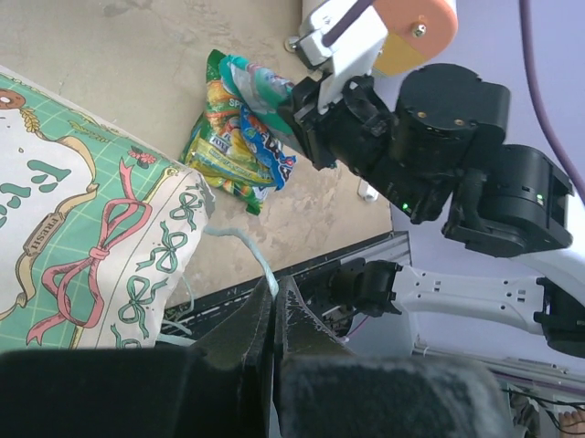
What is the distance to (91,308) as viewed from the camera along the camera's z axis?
0.193m

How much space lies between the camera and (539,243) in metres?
0.263

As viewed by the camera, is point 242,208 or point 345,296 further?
point 345,296

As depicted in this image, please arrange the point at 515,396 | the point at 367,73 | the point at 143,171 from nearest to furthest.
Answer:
1. the point at 143,171
2. the point at 367,73
3. the point at 515,396

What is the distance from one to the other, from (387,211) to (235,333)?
0.784 meters

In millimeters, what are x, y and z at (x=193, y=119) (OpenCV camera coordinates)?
(-143, -141, 489)

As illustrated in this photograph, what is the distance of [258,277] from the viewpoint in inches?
22.05

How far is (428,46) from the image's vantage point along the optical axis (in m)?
0.579

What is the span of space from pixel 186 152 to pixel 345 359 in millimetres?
465

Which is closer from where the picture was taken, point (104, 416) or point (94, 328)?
point (104, 416)

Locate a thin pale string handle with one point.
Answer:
(254, 246)

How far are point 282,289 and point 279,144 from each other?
1.286 ft

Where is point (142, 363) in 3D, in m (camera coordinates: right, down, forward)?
(-0.014, 0.013, 0.032)

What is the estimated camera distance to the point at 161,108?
45.9 cm

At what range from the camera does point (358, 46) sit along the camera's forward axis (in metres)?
0.251

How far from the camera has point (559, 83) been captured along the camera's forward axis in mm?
621

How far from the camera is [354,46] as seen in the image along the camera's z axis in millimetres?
250

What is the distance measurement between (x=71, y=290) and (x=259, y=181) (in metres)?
0.336
